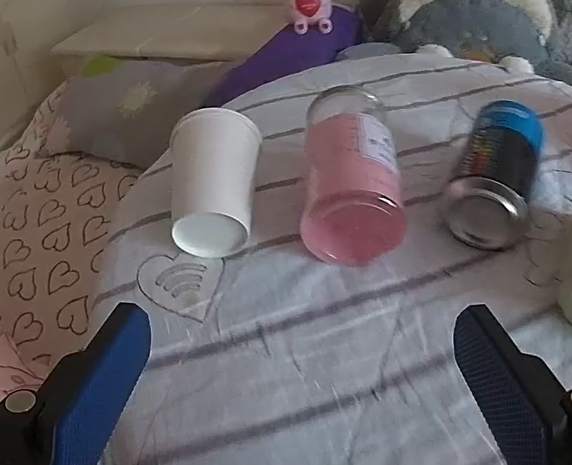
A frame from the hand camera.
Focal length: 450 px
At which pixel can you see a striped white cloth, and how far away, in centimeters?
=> (346, 385), 23.8 cm
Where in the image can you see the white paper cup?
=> (212, 193)
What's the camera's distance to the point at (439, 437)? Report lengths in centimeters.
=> It's about 20.8 cm away.
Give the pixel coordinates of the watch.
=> I can't find the watch in this picture.
